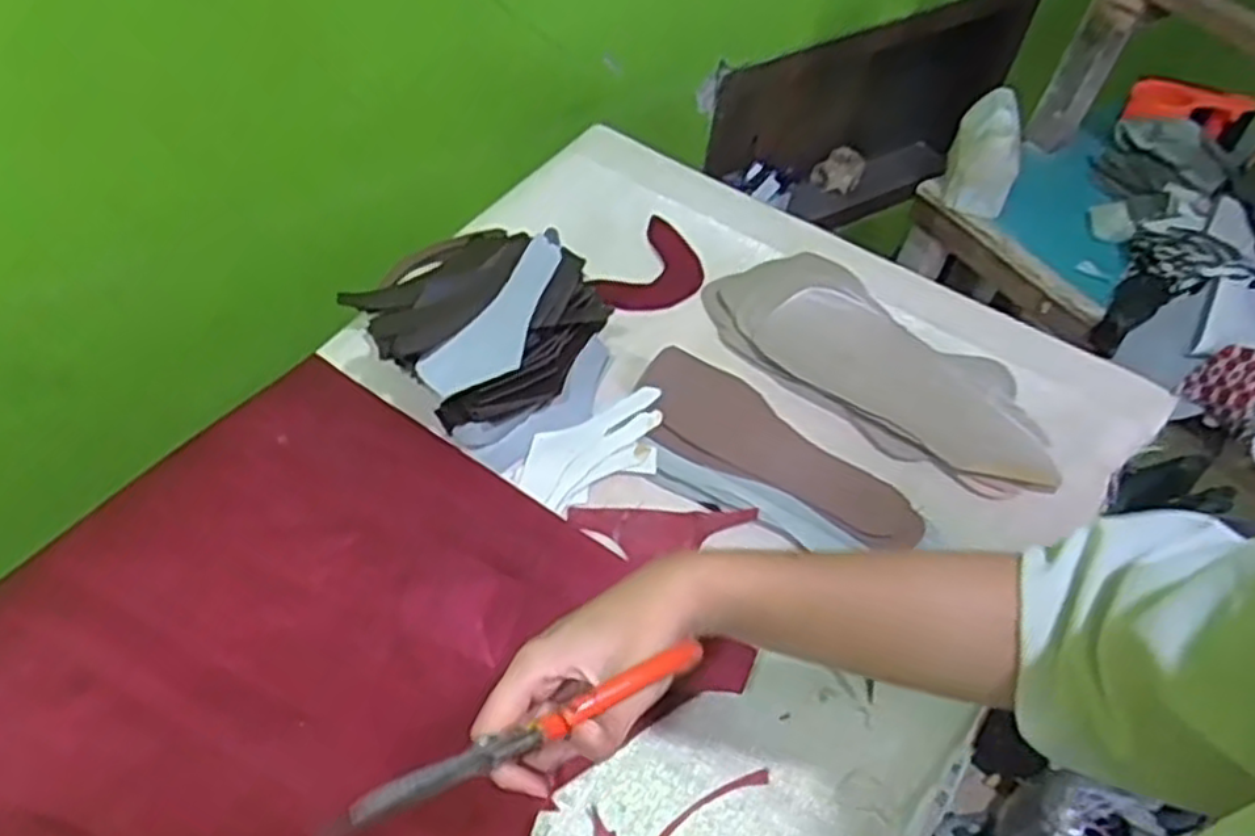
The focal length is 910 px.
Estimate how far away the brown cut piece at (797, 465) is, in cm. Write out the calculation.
Opposite edges: (639, 376), (925, 532)
Real size ~ 26.3 cm
Size in the image = sqrt((925 - 639)**2 + (532 - 376)**2) = 326 px
Distance = focal length * real size / size in the image = 910 * 26.3 / 326 = 73.4 cm
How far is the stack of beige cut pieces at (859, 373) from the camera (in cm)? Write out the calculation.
Opposite edges: (714, 280), (1060, 484)
Real size ~ 34.3 cm
Size in the image = sqrt((1060 - 714)**2 + (484 - 280)**2) = 402 px
Distance = focal length * real size / size in the image = 910 * 34.3 / 402 = 77.6 cm
